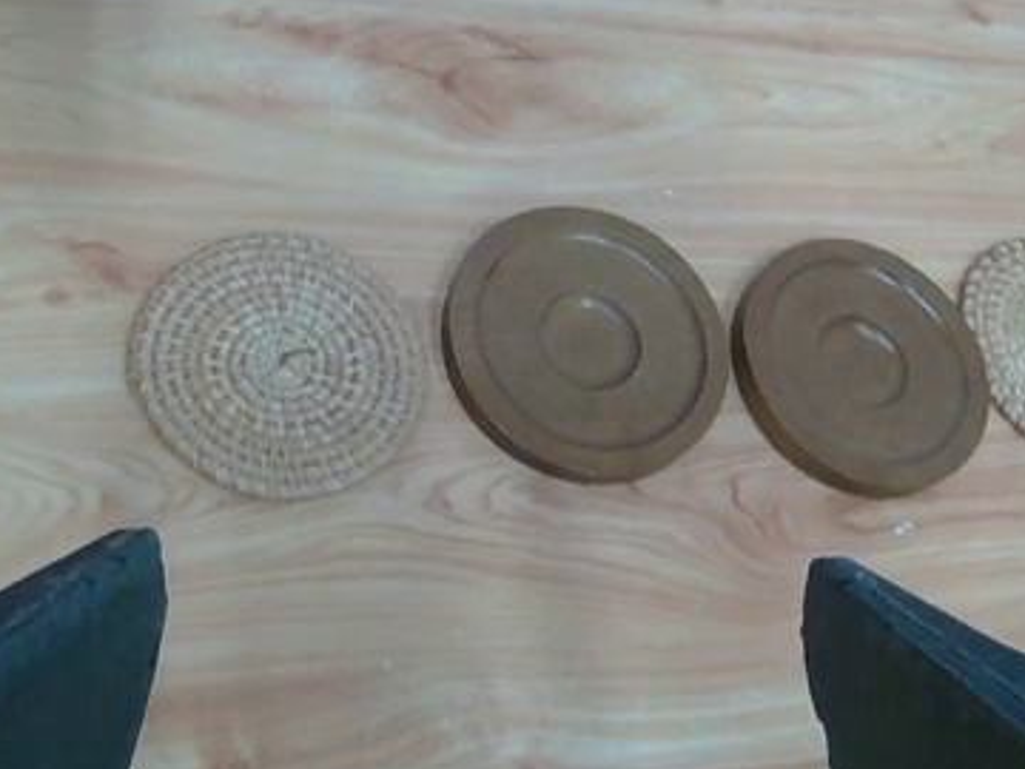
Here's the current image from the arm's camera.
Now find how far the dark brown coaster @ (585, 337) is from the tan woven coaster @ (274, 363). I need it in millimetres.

Around 115 mm

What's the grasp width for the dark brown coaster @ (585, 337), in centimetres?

Around 10.7 cm

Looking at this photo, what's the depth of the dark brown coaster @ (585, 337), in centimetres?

Around 41.3 cm

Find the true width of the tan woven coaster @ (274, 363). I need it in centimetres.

Around 9.8 cm

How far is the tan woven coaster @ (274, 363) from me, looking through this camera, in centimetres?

Around 37.8 cm

